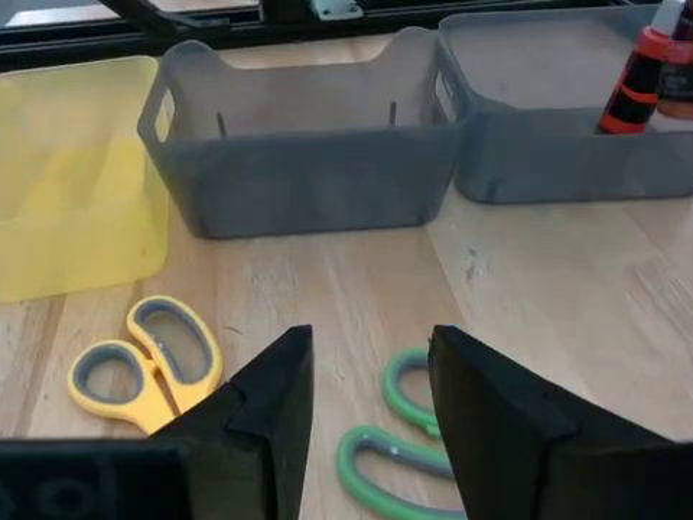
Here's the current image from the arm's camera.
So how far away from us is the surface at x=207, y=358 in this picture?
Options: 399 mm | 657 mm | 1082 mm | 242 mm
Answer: 242 mm
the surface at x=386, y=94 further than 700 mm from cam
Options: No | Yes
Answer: No
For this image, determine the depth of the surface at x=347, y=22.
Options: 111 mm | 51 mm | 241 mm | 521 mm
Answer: 521 mm
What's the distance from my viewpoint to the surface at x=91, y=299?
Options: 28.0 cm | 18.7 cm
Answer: 28.0 cm
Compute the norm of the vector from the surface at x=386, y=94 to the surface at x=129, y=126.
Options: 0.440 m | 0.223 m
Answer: 0.223 m
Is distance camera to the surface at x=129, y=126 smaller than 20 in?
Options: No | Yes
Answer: Yes
